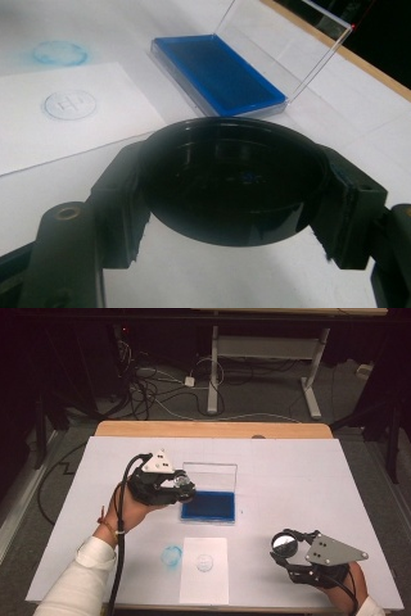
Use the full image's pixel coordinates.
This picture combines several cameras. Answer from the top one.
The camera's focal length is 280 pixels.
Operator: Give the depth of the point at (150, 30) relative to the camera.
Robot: Its depth is about 34.7 cm.
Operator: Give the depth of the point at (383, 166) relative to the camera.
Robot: Its depth is about 27.3 cm.
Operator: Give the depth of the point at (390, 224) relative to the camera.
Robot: Its depth is about 6.7 cm.
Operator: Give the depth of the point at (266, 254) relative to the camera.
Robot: Its depth is about 17.8 cm.
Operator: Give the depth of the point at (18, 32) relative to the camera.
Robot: Its depth is about 27.8 cm.
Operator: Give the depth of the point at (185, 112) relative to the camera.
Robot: Its depth is about 25.4 cm.
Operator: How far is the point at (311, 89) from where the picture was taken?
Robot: 34.3 cm or so.
